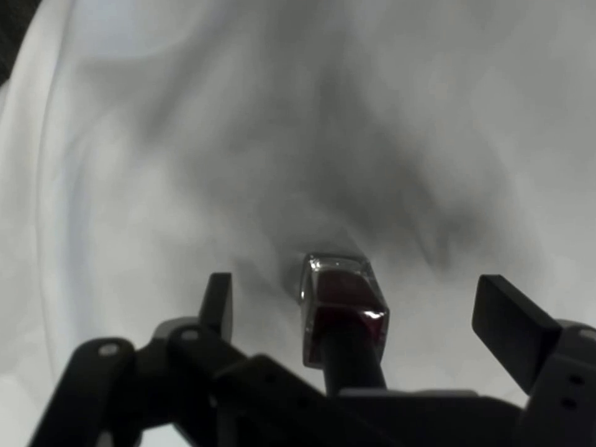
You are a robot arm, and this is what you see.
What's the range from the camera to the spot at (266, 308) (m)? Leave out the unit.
0.199

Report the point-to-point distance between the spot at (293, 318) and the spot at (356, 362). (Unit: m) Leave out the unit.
0.068

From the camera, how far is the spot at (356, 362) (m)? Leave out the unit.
0.135

